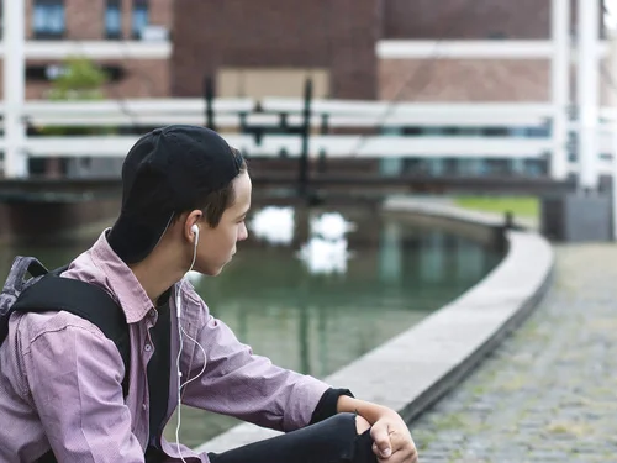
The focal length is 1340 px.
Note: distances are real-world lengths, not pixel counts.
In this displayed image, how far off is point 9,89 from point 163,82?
78.3 ft

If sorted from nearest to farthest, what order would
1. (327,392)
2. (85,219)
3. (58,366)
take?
(58,366) → (327,392) → (85,219)

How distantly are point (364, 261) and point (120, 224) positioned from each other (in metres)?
11.9

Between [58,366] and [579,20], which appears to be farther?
[579,20]

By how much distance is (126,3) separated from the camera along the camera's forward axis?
4372cm

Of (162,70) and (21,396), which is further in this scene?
(162,70)

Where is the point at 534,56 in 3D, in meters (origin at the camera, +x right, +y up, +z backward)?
(6.37, 4.93, -37.75)

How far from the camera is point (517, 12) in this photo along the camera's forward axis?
38.3 metres

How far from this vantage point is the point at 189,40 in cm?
3189

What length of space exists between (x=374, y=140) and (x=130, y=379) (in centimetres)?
1262

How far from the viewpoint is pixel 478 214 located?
2093 centimetres

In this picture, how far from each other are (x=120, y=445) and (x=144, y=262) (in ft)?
1.00

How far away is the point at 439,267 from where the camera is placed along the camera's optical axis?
1306 centimetres

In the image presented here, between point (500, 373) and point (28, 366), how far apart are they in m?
3.79

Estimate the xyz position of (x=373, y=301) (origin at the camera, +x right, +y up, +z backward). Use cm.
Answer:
(46, -50, -963)

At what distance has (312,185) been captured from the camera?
48.0 feet

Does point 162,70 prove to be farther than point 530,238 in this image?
Yes

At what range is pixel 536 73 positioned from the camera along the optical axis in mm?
37967

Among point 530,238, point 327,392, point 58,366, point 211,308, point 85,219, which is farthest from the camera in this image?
point 85,219

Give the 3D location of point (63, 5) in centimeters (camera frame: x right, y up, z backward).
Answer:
(-793, 731, -4366)

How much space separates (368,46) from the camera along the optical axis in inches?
1278

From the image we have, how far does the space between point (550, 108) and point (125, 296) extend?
13891mm

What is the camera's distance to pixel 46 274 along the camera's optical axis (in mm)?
2138
